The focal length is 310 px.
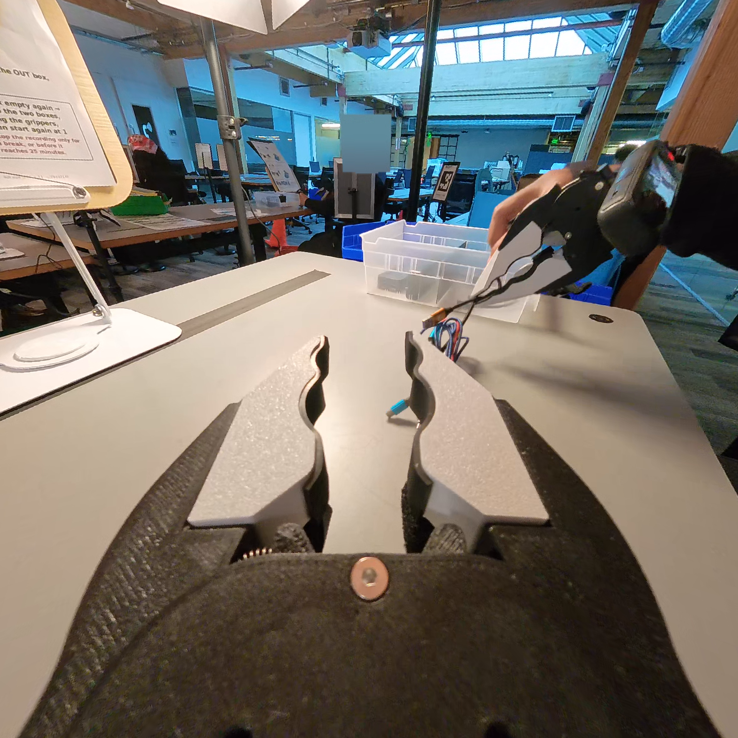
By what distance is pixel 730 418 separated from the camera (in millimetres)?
1617

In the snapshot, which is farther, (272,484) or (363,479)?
(363,479)

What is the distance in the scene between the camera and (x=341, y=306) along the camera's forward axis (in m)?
0.521

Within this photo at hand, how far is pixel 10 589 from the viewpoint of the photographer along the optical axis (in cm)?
16.8

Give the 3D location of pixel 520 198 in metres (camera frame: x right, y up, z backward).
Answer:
(0.160, 0.180, -0.328)

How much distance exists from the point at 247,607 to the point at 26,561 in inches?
9.32

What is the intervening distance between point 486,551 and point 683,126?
1824mm

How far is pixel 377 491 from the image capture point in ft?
0.749

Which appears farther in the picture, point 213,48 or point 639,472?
point 213,48

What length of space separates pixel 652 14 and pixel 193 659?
6719mm

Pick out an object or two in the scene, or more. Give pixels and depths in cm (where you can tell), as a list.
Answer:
- grey table (239,339): 41.2 cm
- grey tape strip (255,297): 54.0 cm
- light blue connector (399,409): 29.1 cm
- clear plastic bin (419,255)
- orange plug (433,321): 35.3 cm

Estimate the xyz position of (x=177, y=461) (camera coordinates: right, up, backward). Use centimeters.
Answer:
(-4.7, -2.2, -7.5)

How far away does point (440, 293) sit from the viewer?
0.513 m

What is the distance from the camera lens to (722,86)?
1061 mm

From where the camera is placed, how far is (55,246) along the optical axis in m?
1.375

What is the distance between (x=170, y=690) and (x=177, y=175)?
4357mm

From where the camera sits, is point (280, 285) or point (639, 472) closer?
point (639, 472)

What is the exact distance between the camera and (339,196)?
1831mm
